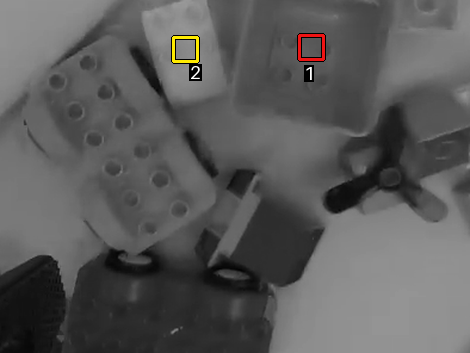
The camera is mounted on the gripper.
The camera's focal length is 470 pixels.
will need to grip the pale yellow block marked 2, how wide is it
I'd estimate 1.3 inches.

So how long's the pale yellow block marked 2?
It's 2.0 inches long.

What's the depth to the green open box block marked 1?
Maybe 8.9 inches.

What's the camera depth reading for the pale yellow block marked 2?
The pale yellow block marked 2 sits about 9.1 inches away.

